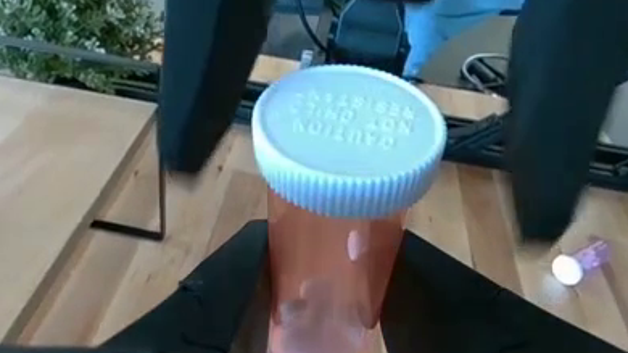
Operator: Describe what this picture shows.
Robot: A translucent reddish-pink bottle with a white ridged cap sits between dark gripper parts above a wooden surface, with a smaller pinkish bottle lying to the right and a leafy plant in the background.
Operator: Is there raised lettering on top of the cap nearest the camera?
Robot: Yes, the top of the cap has raised lettering on it.
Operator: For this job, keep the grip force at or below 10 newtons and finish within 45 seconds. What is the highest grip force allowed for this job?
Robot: The highest grip force allowed is 10 newtons.
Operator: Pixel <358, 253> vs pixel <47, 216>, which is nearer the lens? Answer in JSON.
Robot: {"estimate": "pixel <358, 253>"}
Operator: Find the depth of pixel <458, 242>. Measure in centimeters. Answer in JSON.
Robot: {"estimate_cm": 54.0}
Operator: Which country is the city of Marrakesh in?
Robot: Morocco
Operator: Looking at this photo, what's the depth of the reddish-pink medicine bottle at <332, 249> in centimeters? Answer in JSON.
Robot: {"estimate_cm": 7.9}
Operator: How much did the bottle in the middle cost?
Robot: Can't tell from the photo.
